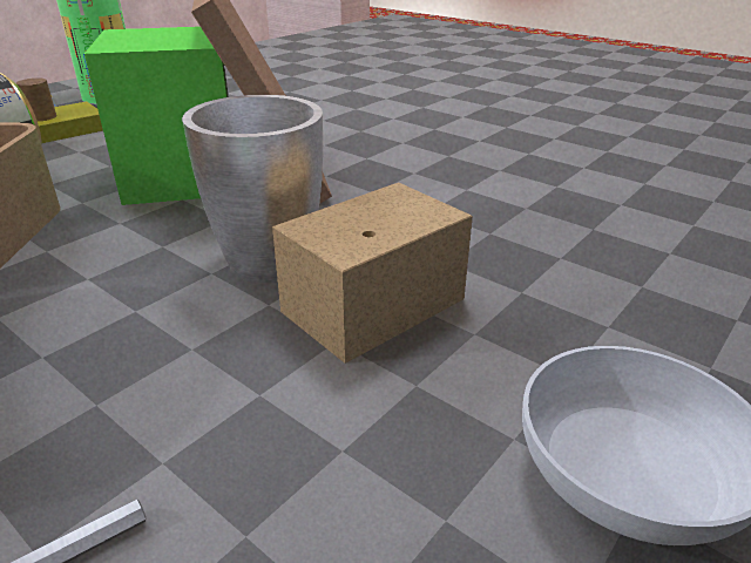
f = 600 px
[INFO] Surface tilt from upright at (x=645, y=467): 90 deg
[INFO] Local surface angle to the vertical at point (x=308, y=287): 0 deg
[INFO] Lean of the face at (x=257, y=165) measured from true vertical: 3 deg
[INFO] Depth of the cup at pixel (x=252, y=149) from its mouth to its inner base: 0.08 m
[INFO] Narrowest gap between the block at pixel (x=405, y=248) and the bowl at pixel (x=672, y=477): 0.07 m
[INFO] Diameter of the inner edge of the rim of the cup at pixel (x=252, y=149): 0.06 m
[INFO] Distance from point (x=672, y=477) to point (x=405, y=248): 0.13 m
